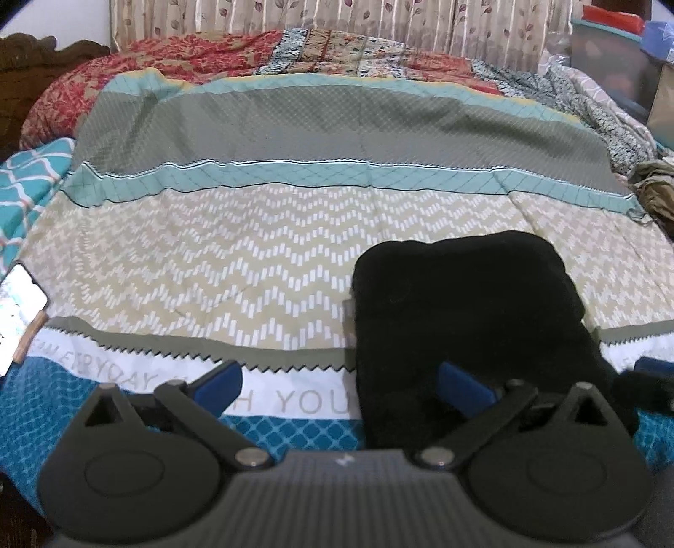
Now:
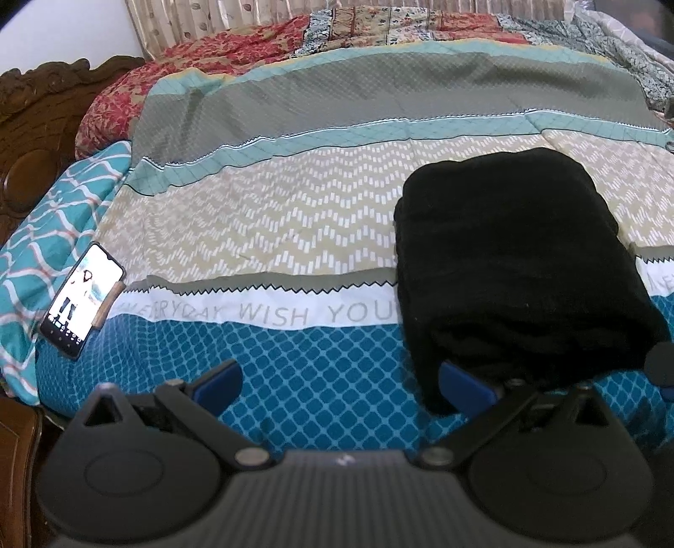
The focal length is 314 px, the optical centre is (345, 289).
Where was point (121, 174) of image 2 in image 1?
[59, 176]
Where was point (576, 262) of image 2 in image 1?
[563, 376]
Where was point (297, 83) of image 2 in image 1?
[257, 104]
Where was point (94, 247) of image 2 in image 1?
[18, 266]
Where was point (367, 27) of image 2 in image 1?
[339, 54]
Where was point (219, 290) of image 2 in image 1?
[150, 352]
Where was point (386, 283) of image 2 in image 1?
[343, 369]
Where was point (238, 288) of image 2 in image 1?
[172, 353]
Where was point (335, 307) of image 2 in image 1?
[285, 393]
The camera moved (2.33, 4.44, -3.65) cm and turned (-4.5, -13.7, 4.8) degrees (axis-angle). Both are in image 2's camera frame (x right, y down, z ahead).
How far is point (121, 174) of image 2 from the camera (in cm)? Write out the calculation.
Match in image 1: (59, 176)
Lens distortion: too large to triangulate
Depth ~ 55.3 cm
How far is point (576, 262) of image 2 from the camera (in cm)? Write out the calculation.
Match in image 1: (563, 376)
Lens distortion: too large to triangulate
Depth ~ 15.1 cm
